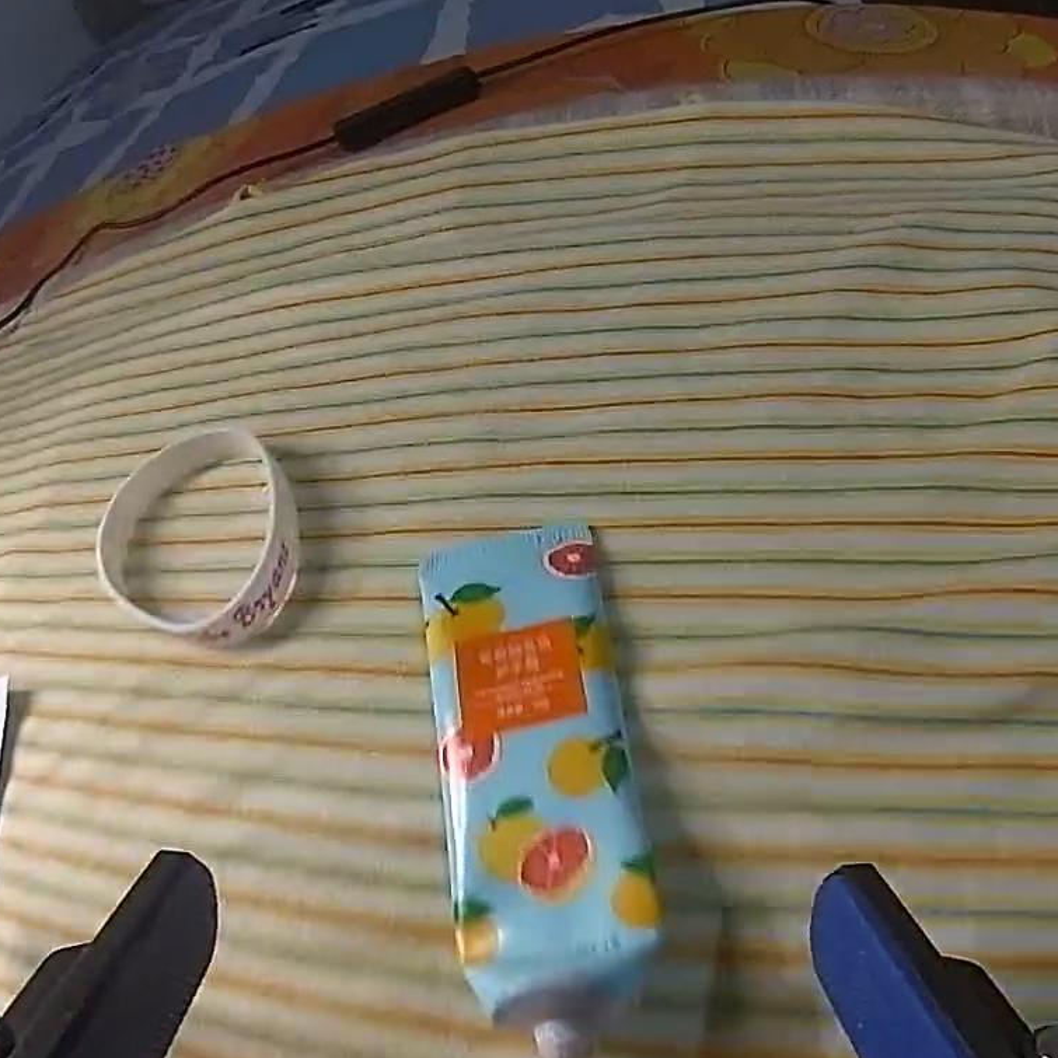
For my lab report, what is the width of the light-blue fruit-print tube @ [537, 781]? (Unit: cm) Best guess: 3.4 cm.
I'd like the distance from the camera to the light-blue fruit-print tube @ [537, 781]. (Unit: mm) About 148 mm.
